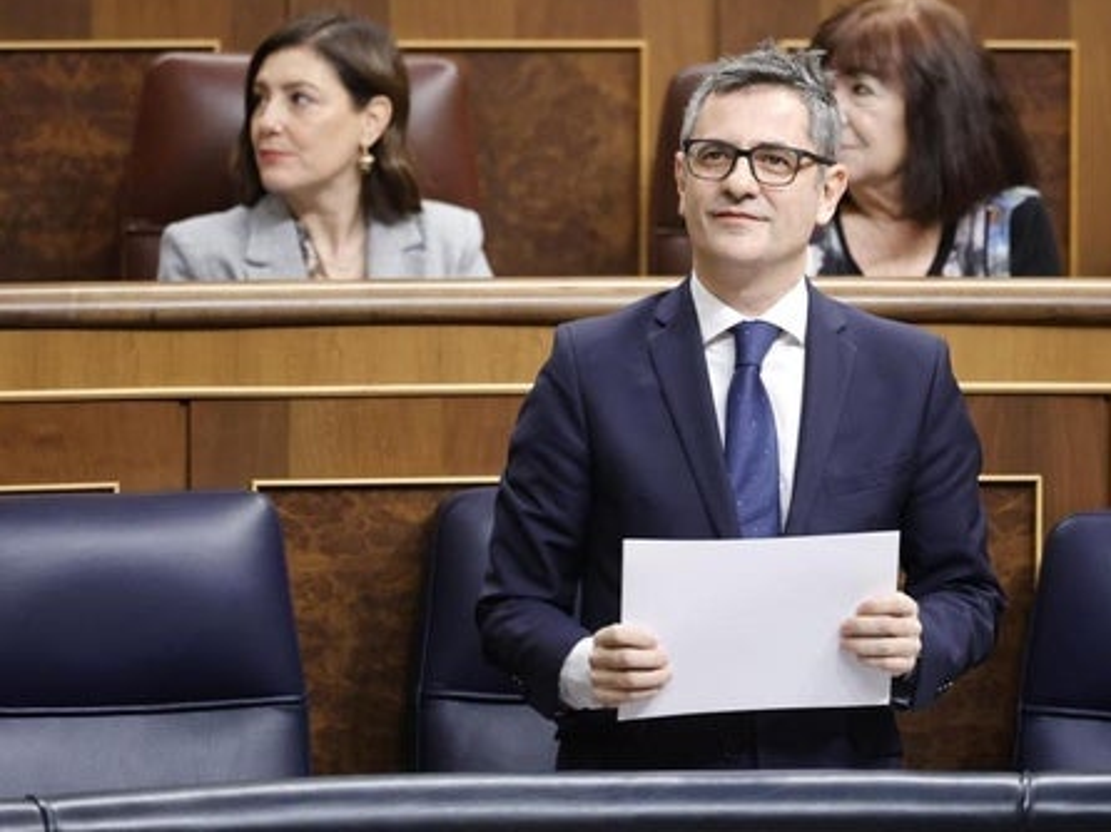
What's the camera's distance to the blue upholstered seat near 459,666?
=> The blue upholstered seat near 459,666 sits about 191.4 inches away.
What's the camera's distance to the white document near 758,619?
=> The white document near 758,619 sits about 162.5 inches away.
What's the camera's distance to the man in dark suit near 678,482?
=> The man in dark suit near 678,482 sits about 167.7 inches away.
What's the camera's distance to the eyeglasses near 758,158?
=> The eyeglasses near 758,158 sits about 167.8 inches away.
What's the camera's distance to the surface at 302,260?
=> The surface at 302,260 sits about 233.8 inches away.
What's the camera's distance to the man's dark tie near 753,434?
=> The man's dark tie near 753,434 sits about 168.8 inches away.
